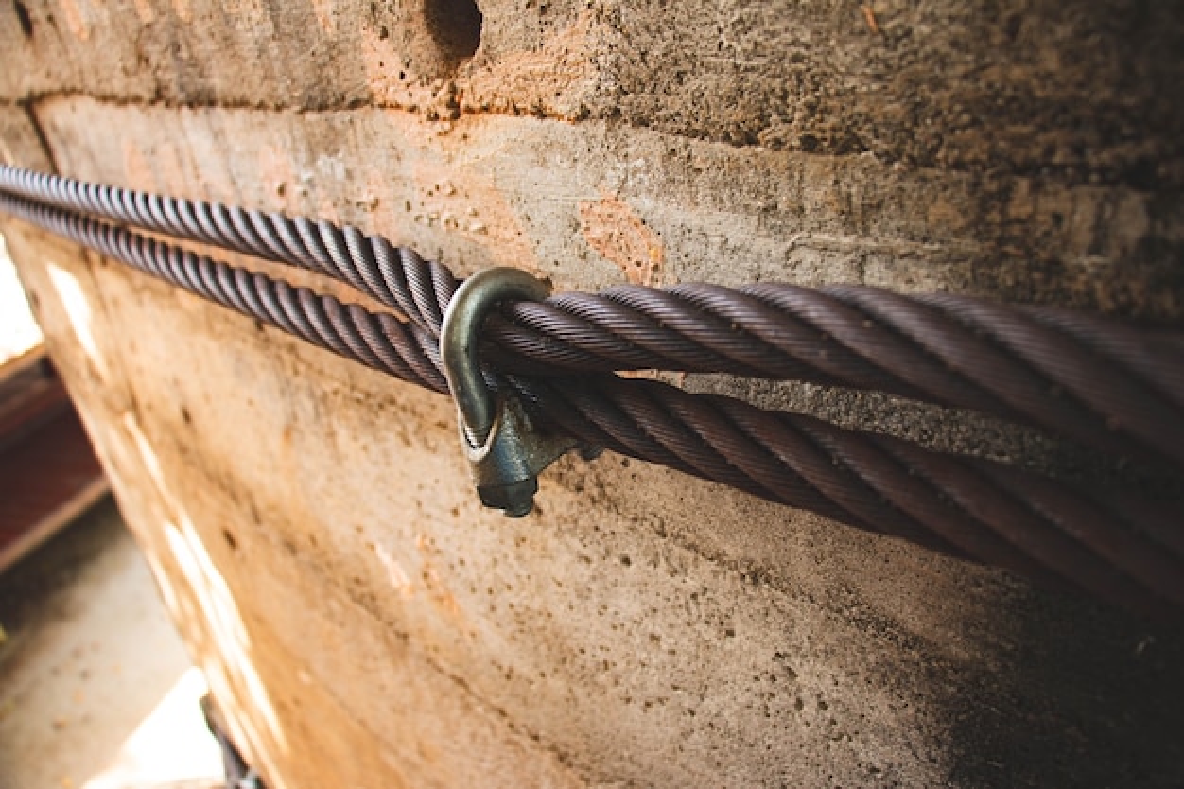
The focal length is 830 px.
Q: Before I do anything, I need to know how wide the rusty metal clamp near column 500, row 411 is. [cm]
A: 4.7
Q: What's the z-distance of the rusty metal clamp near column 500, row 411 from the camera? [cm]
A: 27.1
